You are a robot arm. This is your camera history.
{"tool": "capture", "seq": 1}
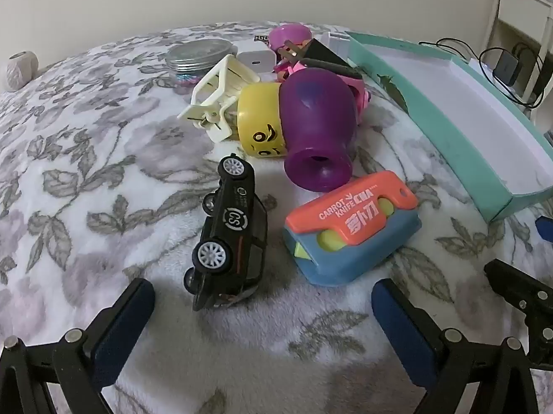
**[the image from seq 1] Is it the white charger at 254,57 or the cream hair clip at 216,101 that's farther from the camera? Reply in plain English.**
The white charger is farther.

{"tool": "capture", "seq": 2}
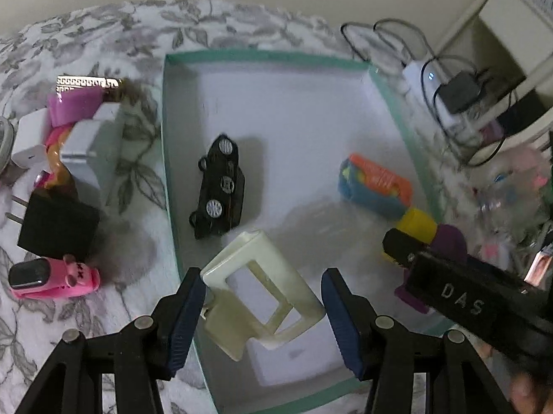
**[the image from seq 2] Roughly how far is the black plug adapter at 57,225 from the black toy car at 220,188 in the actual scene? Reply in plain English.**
Best guess: 106 mm.

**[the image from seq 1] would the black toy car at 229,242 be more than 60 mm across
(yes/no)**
no

